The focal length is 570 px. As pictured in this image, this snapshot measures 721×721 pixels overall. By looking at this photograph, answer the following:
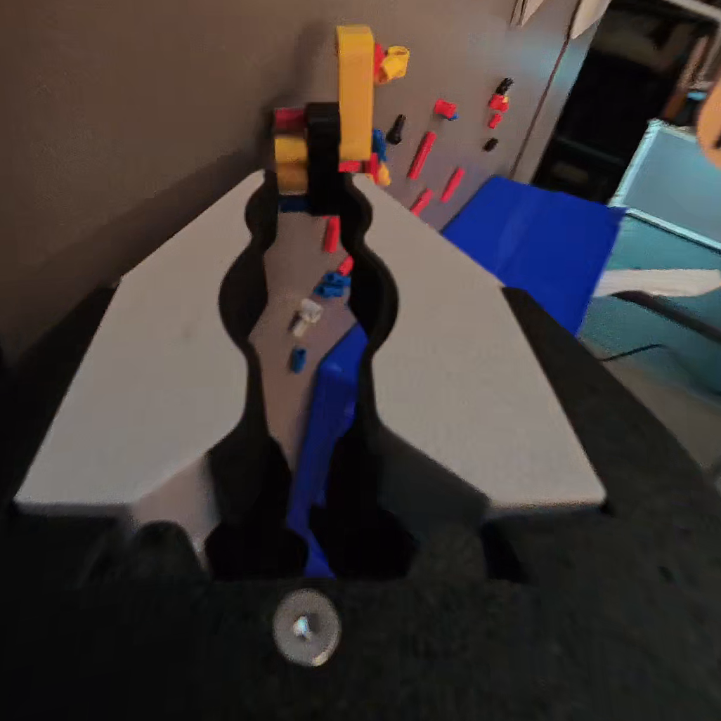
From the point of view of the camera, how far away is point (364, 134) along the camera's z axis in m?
0.13

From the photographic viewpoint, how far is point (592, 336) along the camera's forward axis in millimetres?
4483

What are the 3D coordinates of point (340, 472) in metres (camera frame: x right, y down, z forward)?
(-0.012, 0.052, 0.307)

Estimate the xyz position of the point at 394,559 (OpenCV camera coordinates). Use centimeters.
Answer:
(1.1, 7.1, 23.8)

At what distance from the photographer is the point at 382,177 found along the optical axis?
0.721 ft

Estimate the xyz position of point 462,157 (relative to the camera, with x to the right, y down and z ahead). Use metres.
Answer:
(0.062, -0.127, 0.333)

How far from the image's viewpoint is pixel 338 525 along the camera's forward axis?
310mm

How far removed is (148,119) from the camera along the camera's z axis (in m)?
0.10

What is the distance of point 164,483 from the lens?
0.07 meters

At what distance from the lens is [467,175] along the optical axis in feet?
1.22

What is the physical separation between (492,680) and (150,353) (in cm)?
5.6

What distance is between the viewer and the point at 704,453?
15.243ft

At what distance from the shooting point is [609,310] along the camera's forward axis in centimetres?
436.8
